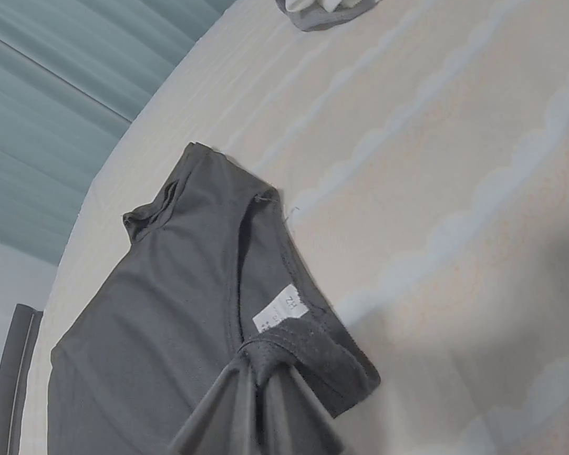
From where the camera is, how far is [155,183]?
41.2 centimetres

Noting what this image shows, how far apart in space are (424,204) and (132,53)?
1.58 meters

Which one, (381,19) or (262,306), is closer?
(262,306)

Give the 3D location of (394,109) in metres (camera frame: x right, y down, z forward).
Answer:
(0.074, -0.077, 0.167)

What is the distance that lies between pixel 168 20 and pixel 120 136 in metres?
0.72

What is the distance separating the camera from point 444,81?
150mm

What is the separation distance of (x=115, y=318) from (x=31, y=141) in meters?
1.73

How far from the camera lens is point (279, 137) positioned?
234 mm

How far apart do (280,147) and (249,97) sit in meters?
0.13

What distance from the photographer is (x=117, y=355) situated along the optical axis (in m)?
0.25

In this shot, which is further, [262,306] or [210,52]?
[210,52]

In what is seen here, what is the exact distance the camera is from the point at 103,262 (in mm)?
445

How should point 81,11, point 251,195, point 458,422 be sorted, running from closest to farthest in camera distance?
point 458,422 → point 251,195 → point 81,11

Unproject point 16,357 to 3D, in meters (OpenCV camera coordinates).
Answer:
(-1.875, 0.963, 1.272)

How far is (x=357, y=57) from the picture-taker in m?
0.21

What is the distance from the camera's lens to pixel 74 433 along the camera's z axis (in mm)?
249

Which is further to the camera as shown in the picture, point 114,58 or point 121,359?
point 114,58

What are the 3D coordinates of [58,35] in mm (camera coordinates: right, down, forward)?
(-1127, -990, 908)

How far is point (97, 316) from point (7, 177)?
6.233 ft

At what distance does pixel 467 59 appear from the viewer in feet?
0.46

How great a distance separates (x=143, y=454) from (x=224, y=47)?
0.72 meters

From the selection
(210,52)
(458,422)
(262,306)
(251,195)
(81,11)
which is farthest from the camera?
(81,11)

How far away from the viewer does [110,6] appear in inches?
36.43
